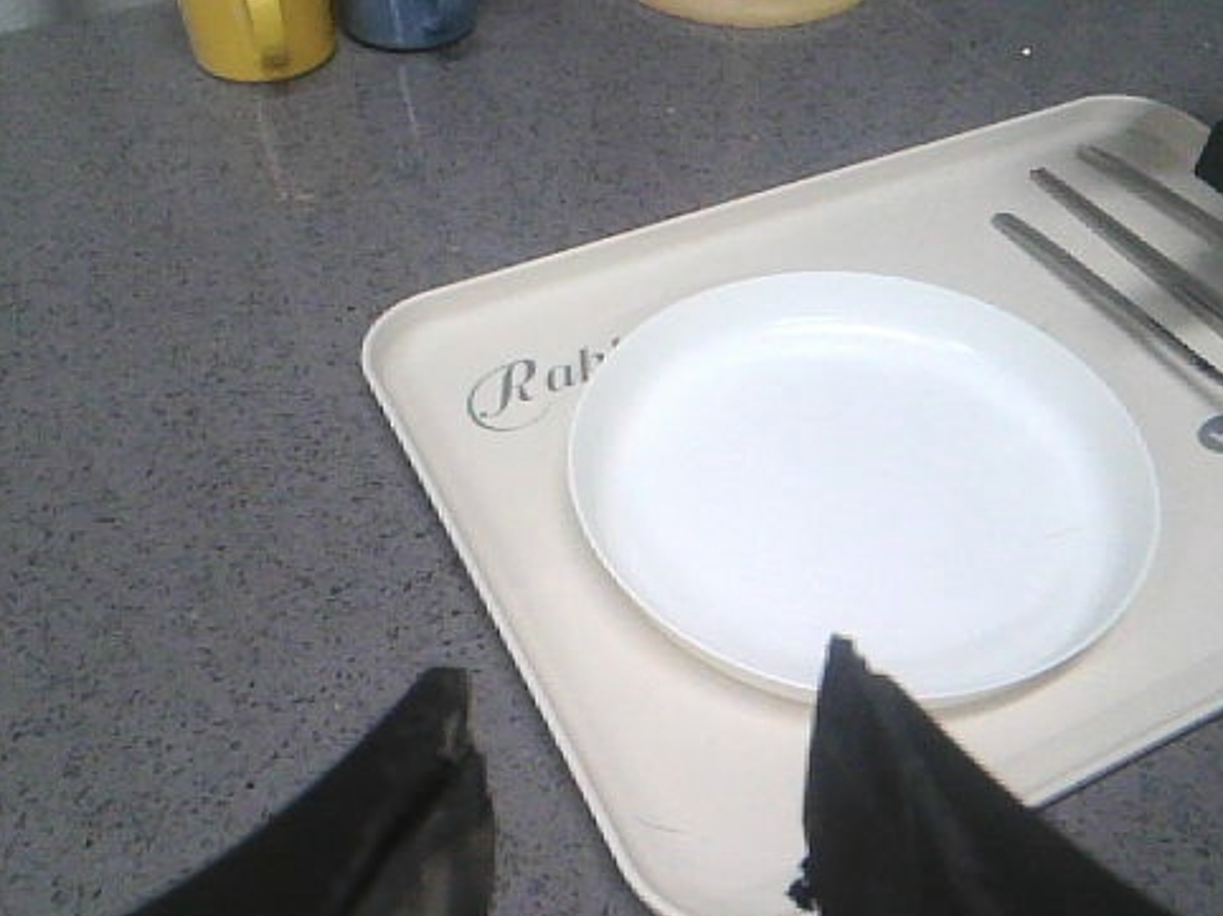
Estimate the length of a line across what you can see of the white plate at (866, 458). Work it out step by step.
Real span ≈ 18.3 cm
Edges: (571, 479), (1154, 491)
Span in the image = √((1154 - 571)² + (491 - 479)²) = 583 px
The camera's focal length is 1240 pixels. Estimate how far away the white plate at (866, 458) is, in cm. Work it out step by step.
Depth = focal length × real span / span in the image = 1240 × 18.3 / 583 = 38.9 cm
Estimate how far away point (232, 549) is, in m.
0.39
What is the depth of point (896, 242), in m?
0.50
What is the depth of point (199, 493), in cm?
40.4
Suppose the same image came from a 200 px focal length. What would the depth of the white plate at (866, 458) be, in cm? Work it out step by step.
Depth = focal length × real span / span in the image = 200 × 18.3 / 583 = 6.3 cm
